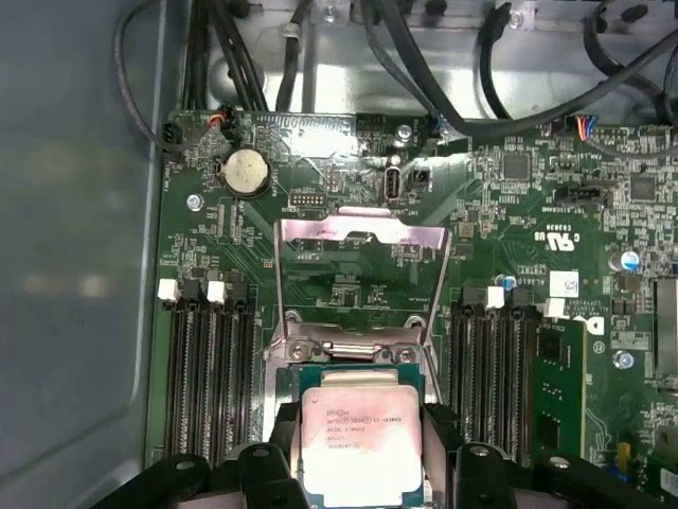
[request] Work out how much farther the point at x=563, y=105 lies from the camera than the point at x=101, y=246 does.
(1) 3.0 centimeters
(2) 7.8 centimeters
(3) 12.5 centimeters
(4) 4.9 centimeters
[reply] (1) 3.0 centimeters
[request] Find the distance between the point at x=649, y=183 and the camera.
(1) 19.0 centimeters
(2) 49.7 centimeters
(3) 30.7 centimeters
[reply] (1) 19.0 centimeters
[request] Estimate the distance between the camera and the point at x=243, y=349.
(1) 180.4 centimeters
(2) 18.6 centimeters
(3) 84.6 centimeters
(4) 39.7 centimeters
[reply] (2) 18.6 centimeters
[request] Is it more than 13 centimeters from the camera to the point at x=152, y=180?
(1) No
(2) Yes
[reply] (2) Yes
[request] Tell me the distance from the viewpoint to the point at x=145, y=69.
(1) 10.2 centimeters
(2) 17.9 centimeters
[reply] (2) 17.9 centimeters
